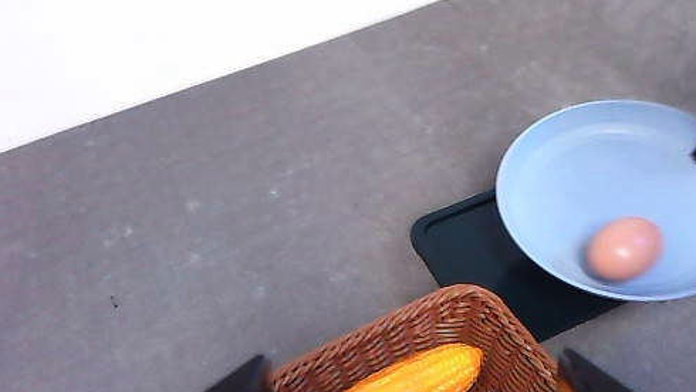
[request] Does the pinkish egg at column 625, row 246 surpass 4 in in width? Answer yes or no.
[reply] no
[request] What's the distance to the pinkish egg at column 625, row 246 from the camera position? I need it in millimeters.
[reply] ~515 mm
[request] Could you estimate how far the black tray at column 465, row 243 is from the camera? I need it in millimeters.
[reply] ~604 mm
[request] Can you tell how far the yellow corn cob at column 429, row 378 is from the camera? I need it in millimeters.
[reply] ~456 mm
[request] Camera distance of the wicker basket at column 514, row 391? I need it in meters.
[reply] ~0.474 m
